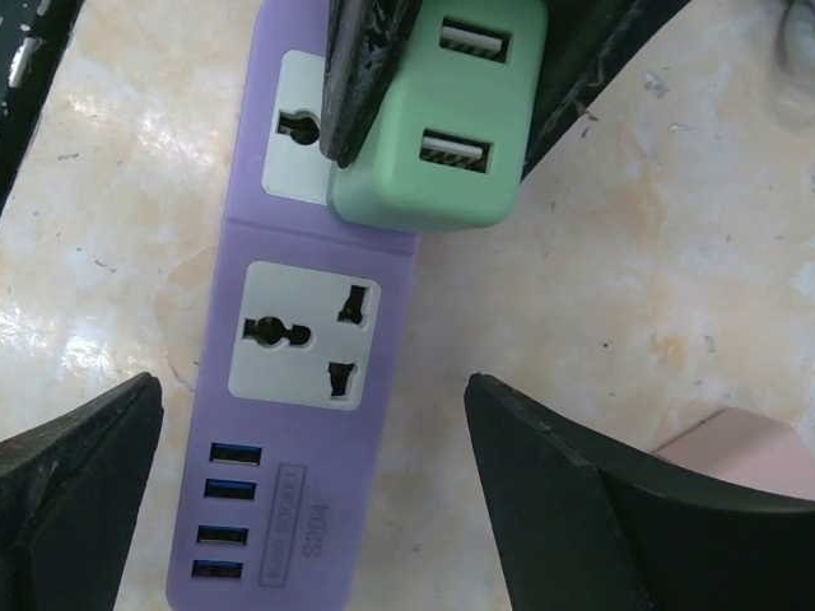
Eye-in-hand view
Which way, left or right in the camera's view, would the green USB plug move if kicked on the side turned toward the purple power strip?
right
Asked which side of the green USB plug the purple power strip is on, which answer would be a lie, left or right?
right
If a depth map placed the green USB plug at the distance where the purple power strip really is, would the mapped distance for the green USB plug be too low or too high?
too high
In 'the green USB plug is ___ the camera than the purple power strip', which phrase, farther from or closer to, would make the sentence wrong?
farther from
